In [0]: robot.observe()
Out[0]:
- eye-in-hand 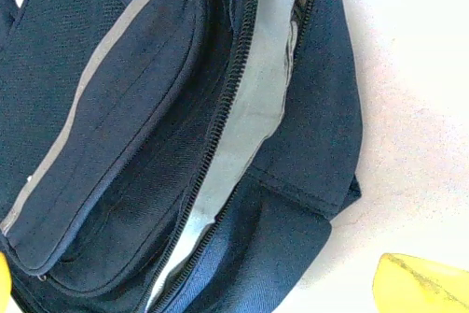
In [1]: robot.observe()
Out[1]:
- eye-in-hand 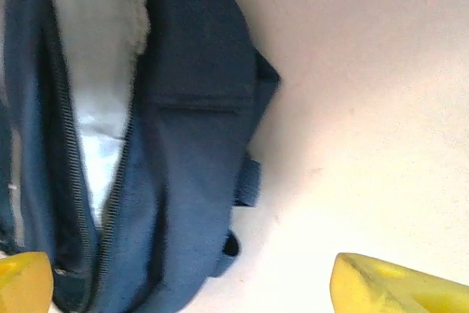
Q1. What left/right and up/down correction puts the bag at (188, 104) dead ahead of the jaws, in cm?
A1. Left by 0.1 cm, up by 1.0 cm

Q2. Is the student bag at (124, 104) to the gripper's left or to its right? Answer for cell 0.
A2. Left

